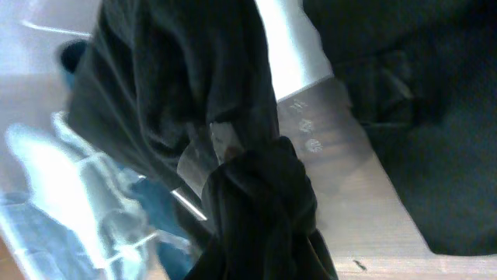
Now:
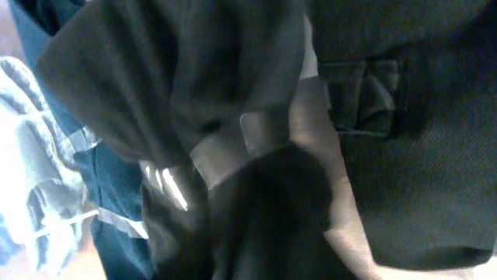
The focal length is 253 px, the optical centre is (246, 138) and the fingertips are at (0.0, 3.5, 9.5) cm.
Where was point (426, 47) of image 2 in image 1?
[430, 31]
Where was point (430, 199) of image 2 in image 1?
[472, 182]
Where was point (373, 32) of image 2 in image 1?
[375, 26]
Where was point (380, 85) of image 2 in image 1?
[394, 76]
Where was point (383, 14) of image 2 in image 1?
[380, 8]
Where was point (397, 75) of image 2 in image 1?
[407, 64]
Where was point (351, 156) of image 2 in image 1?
[381, 149]
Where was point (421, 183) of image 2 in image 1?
[456, 166]
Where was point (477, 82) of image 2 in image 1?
[489, 58]
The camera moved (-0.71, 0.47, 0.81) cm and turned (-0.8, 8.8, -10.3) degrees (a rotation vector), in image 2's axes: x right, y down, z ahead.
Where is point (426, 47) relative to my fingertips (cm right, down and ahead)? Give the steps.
In image 1: (430, 31)
Lens distortion: small
Corrected for the turn = (430, 31) rotated by (0.8, -8.8, 10.3) degrees = (391, 66)
Shift in x = 391 - 426 = -35 px
Pixels from centre = 391 - 246 = 145 px
Depth = (focal length · move right - pixels from centre · move ahead) / shift = (253 · (-0.71) - 145 · 0.81) / (-35) = (-179.63 - 117.45) / (-35) = -297.08 / (-35) = 8.5 cm
Right of the camera = (x - centre x) · depth / focal length = (426 - 246) · 8.5 / 253 = 6.0 cm
Down from the camera = (y - centre y) · depth / focal length = (47 - 138) · 8.5 / 253 = -3.1 cm
From the fingertips = (right, down, depth) - fingertips = (6.0, -3.1, 8.5) - (0.0, 3.5, 9.5) = (6.0, -6.6, -1.0) cm
Between the fingers? no
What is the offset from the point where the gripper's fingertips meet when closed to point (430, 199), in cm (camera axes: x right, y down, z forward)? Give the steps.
In image 1: (472, 182)
Lens distortion: small
Corrected for the turn = (472, 182) rotated by (0.8, -8.8, 10.3) degrees = (400, 206)
Shift in x = 400 - 430 = -30 px
Pixels from centre = 400 - 246 = 154 px
Depth = (focal length · move right - pixels from centre · move ahead) / shift = (253 · (-0.71) - 154 · 0.81) / (-30) = (-179.63 - 124.74) / (-30) = -304.37 / (-30) = 10.1 cm
Right of the camera = (x - centre x) · depth / focal length = (430 - 246) · 10.1 / 253 = 7.3 cm
Down from the camera = (y - centre y) · depth / focal length = (199 - 138) · 10.1 / 253 = 2.4 cm
From the fingertips = (right, down, depth) - fingertips = (7.3, 2.4, 10.1) - (0.0, 3.5, 9.5) = (7.3, -1.1, 0.6) cm
Between the fingers? no
